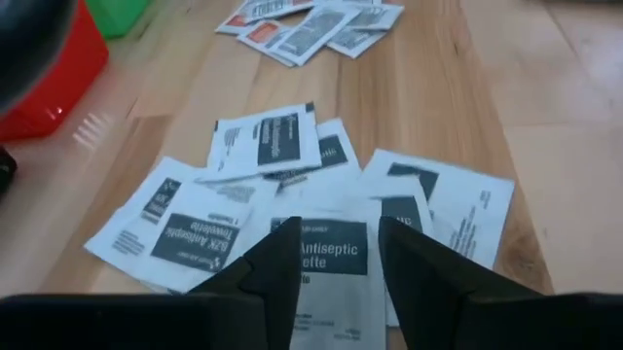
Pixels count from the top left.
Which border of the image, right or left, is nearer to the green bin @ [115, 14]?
Left.
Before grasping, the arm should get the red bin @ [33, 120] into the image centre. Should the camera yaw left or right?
Left.
